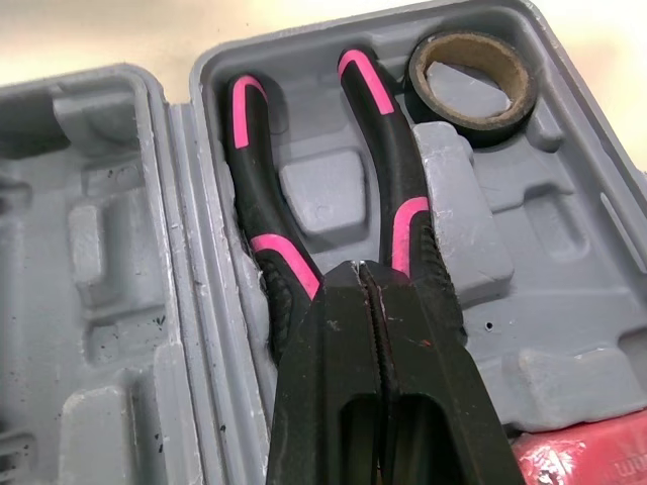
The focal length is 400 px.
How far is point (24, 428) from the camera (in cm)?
10.6
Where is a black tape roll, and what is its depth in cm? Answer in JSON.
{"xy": [479, 51], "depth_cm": 13.8}
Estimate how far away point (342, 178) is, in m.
0.126
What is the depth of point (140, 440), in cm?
9.7
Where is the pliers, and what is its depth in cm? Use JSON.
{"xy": [382, 396], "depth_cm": 5.8}
